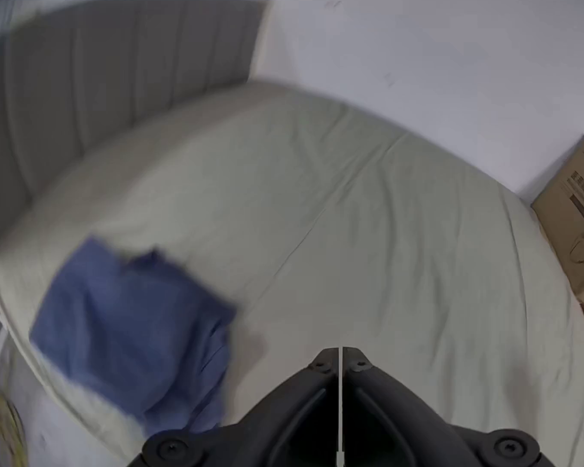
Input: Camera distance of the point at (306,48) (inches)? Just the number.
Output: 33.6
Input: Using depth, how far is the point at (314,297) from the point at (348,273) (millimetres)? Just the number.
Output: 71
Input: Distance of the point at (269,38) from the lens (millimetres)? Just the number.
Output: 867
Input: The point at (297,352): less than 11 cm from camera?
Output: no
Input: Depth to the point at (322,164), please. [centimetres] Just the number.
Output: 57.5
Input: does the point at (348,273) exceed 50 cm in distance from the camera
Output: no
